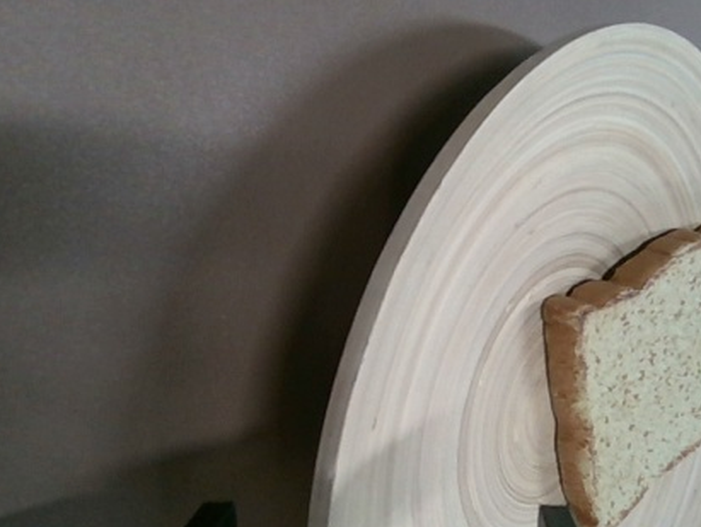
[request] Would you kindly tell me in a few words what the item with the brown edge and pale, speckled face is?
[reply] A slice of bread
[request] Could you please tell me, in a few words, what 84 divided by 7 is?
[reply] It is 12
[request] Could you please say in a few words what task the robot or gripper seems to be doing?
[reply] Possibly picking or placing food
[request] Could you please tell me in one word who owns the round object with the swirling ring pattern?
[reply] Unknown
[request] Work out how far the plate at pixel [456, 454] is from the camera's viewpoint. [centimeters] Round it. Reply in plain English.
[reply] I'd say 23 cm.
